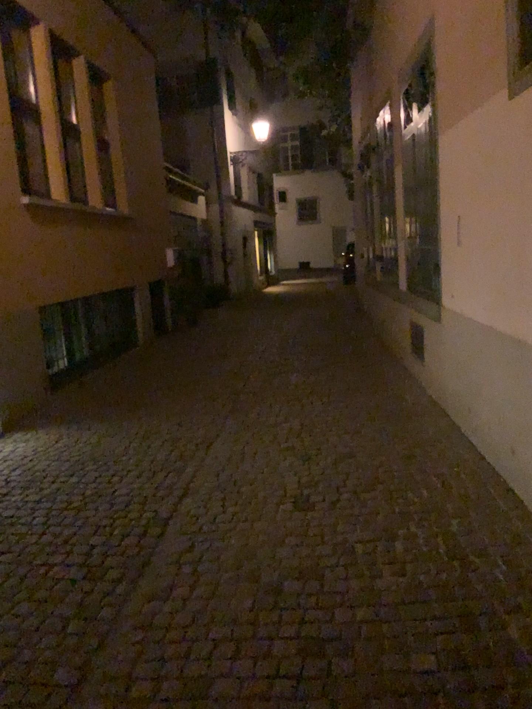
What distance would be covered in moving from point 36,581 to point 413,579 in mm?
1765

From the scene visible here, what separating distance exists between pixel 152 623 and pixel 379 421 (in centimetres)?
277

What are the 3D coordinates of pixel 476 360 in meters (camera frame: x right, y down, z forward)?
(1.36, 0.09, 3.83)

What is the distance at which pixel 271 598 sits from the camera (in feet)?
8.44

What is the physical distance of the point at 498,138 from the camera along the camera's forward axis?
3150 millimetres

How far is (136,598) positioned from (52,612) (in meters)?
0.36

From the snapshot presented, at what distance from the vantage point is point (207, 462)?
14.0 feet

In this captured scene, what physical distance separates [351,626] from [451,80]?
133 inches

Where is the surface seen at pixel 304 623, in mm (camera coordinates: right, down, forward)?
(159, 1101, 2379)

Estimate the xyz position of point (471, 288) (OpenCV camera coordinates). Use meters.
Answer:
(1.29, -0.37, 3.73)

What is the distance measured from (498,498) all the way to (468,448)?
2.61 ft

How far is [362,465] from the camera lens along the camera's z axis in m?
3.94

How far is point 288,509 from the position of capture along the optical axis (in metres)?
3.42

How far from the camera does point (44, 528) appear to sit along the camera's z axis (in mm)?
3385

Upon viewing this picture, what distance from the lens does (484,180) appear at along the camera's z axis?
3346 millimetres

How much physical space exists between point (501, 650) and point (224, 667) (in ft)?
3.26

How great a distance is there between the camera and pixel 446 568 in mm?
2656

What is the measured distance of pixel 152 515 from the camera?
137 inches
